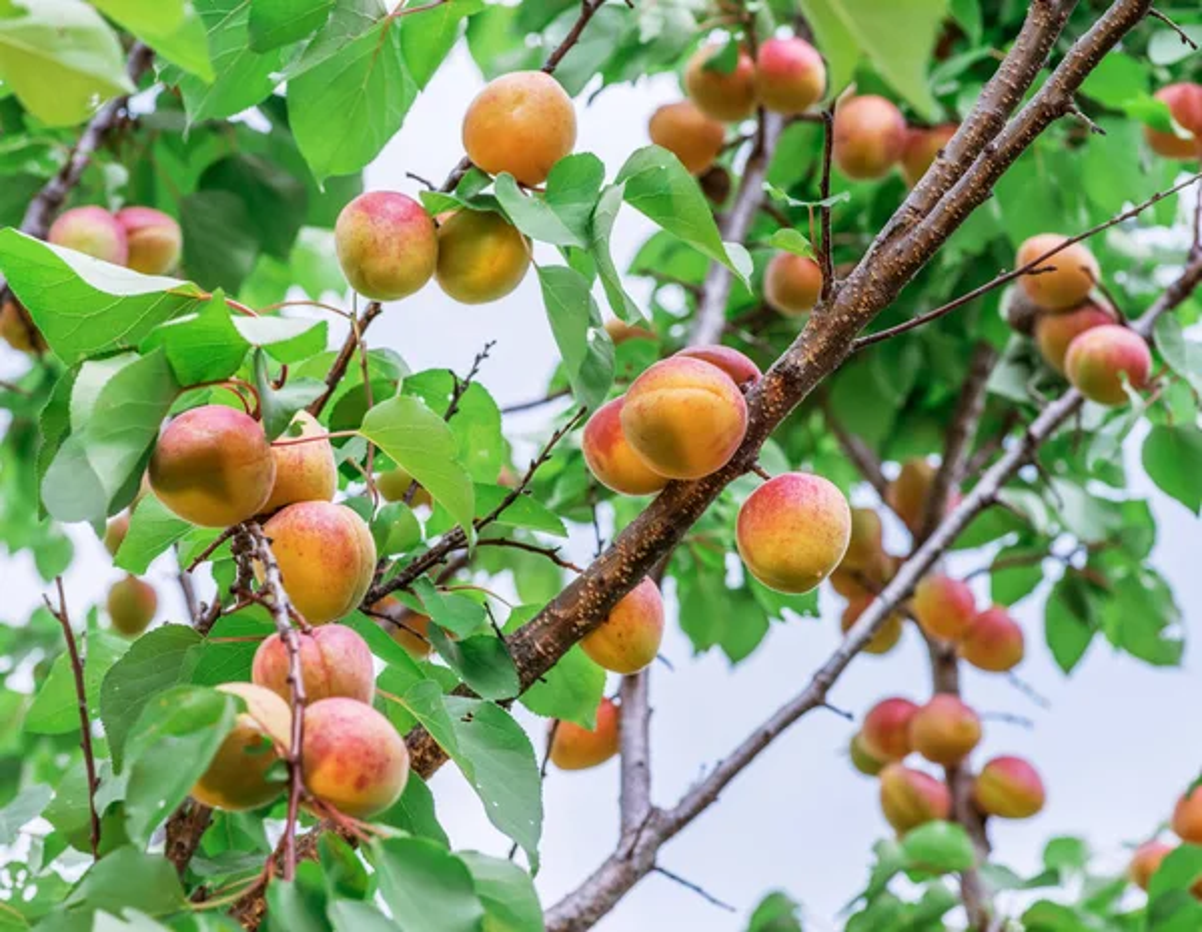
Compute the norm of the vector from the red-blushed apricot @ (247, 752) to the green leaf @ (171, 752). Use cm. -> 2.8 centimeters
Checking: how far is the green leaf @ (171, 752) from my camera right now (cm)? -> 73.6 centimeters
